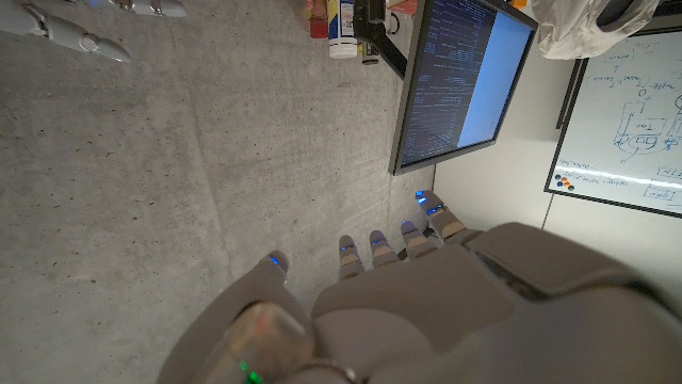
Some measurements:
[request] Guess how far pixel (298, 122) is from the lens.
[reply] 41.5 inches
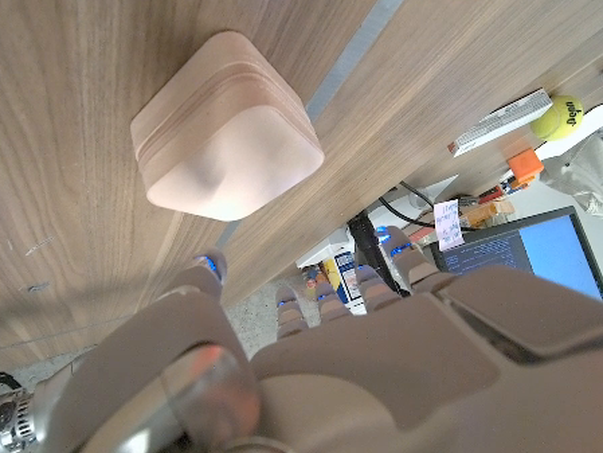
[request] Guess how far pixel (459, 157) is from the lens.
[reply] 24.9 inches
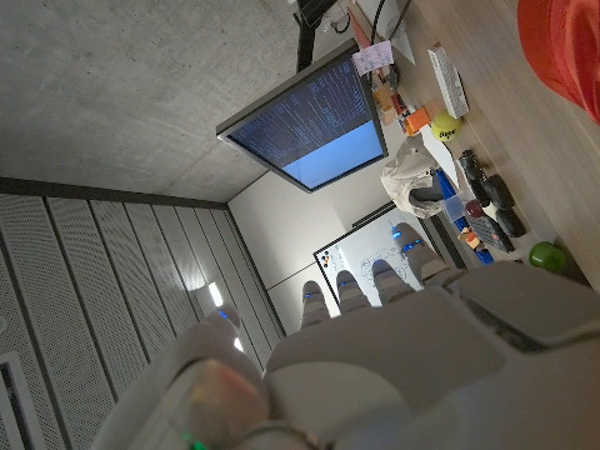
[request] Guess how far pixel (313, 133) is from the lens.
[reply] 32.7 inches
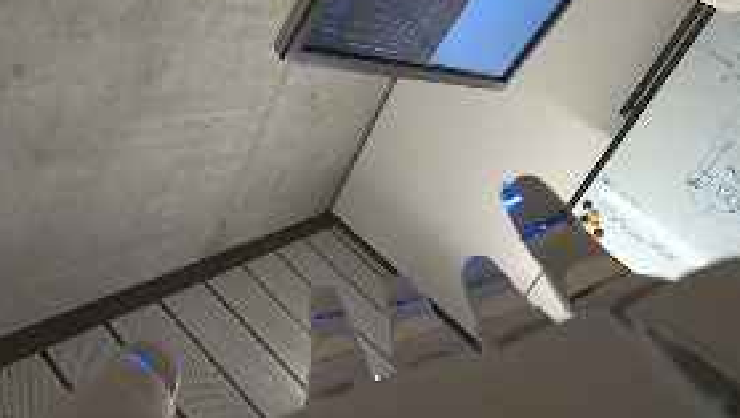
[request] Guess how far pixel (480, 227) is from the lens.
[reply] 97.3 inches
